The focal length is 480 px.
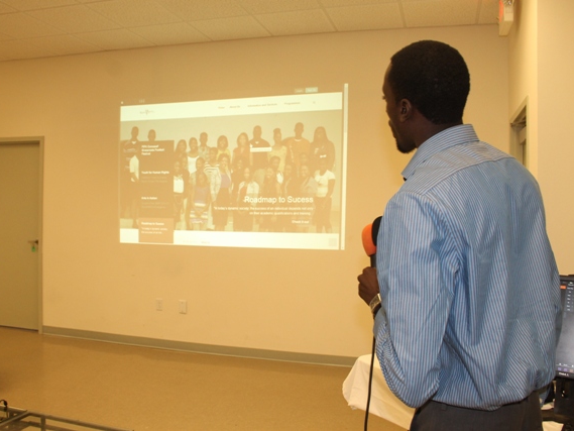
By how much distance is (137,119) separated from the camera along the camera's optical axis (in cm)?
475

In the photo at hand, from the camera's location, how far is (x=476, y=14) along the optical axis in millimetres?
3668

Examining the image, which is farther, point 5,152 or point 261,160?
point 5,152

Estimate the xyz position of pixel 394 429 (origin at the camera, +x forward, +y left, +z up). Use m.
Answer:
(2.99, -0.68, -1.34)

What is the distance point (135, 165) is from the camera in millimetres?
4782

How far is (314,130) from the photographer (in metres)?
4.20

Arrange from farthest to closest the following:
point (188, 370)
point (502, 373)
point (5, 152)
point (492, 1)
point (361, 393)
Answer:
point (5, 152) > point (188, 370) > point (492, 1) > point (361, 393) > point (502, 373)

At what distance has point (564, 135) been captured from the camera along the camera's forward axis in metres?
2.21

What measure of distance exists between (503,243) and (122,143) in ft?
14.8

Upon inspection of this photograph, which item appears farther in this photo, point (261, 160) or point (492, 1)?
point (261, 160)

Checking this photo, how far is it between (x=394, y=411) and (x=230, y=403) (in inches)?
69.3

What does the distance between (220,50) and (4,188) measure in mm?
2977

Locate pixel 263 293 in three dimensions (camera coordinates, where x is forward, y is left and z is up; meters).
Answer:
(4.38, 0.21, -0.71)

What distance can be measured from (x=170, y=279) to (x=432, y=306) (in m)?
4.14

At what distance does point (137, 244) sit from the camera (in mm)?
4774

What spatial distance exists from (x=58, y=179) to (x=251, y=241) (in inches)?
90.1

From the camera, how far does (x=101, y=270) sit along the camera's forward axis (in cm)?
493

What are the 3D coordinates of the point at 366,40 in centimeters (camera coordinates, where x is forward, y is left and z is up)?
(411, -69, 150)

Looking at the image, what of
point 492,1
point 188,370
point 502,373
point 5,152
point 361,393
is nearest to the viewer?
point 502,373

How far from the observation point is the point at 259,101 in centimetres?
437

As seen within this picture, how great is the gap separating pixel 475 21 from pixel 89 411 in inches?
160

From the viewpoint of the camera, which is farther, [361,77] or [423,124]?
[361,77]

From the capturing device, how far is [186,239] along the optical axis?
459cm
